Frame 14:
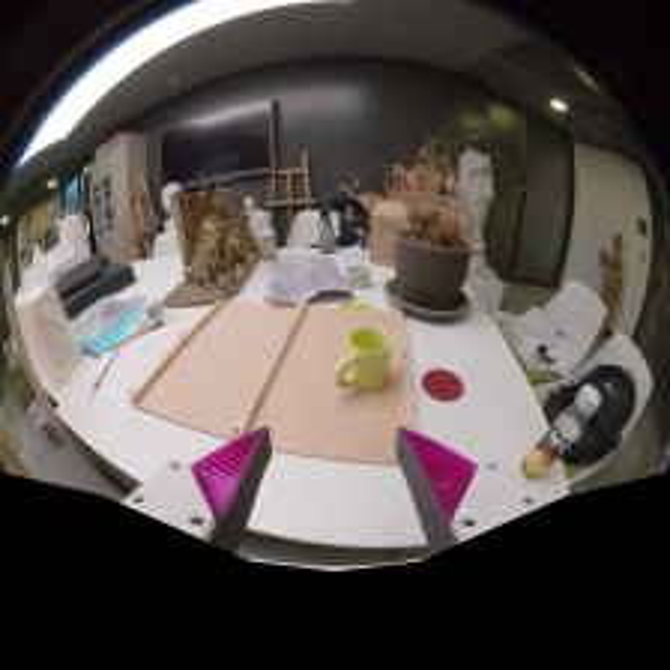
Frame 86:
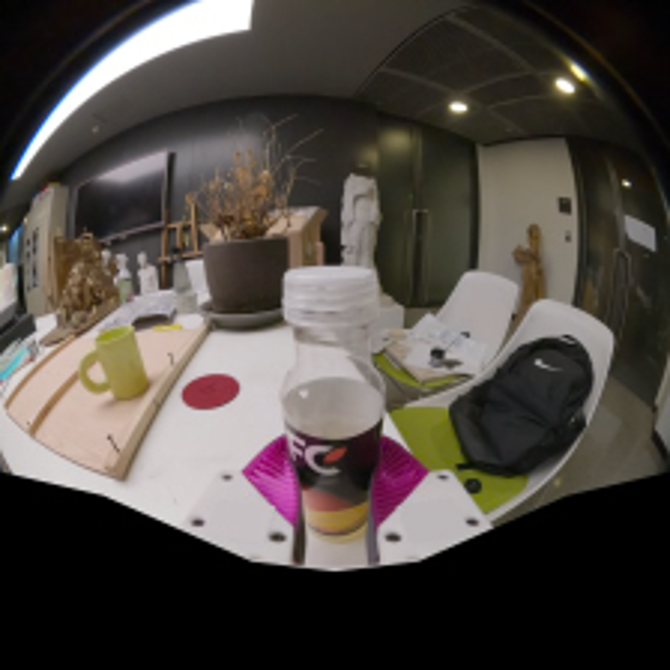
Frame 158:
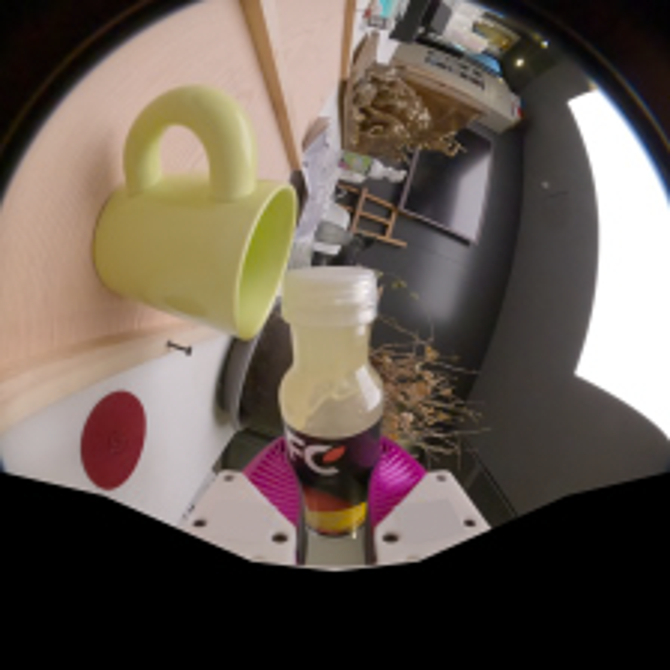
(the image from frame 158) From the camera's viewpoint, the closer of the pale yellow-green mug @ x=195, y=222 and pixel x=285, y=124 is the pale yellow-green mug @ x=195, y=222.
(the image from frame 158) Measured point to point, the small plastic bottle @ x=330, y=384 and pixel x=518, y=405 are 100.8 in apart.
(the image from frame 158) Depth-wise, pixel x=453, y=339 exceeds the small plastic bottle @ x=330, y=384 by 101.1 in.
